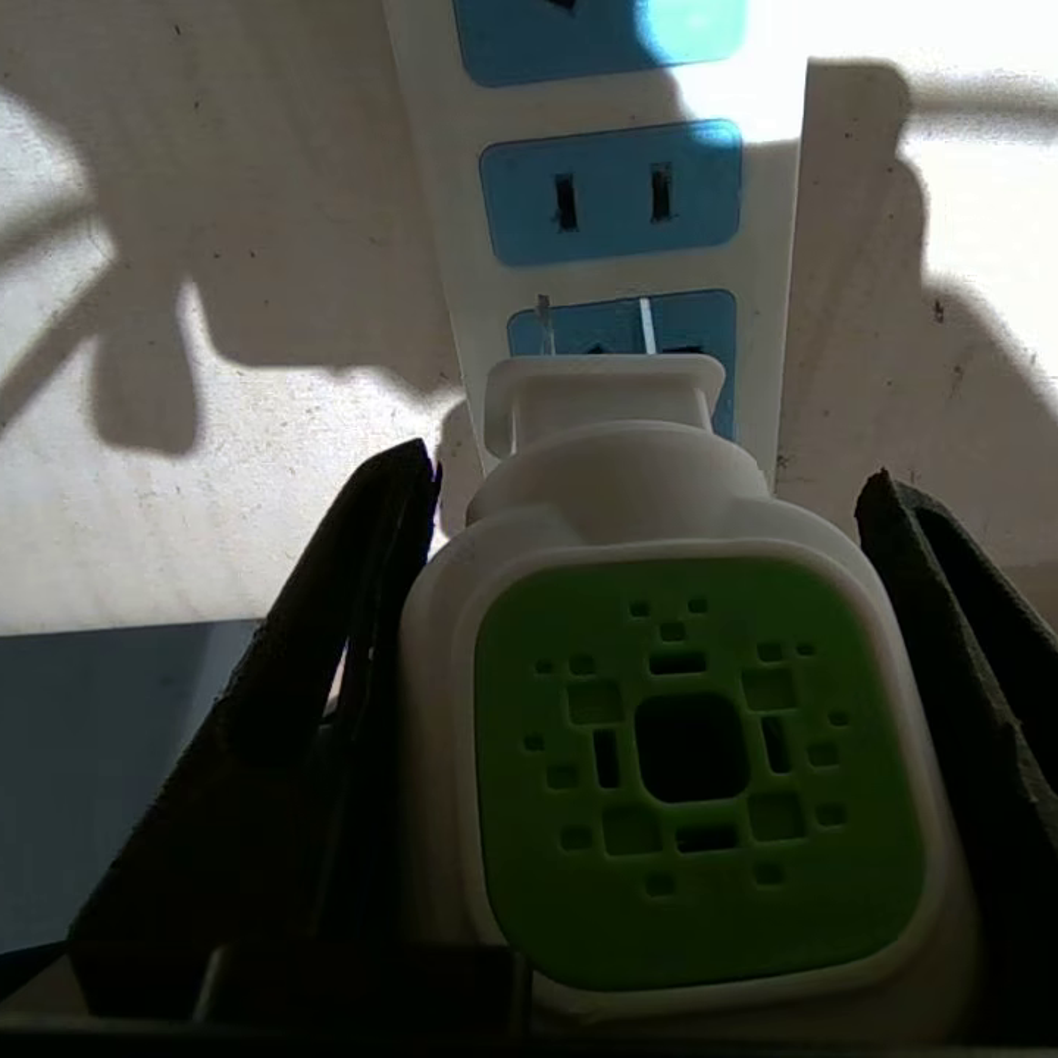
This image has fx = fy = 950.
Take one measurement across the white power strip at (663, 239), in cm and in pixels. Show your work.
Actual span ≈ 5.1 cm
Endpoints: (437, 239), (791, 239)
Apparent span = 791 - 437 = 354 px
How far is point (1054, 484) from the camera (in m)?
0.21
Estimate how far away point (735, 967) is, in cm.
6.9
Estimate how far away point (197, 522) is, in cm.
19.8
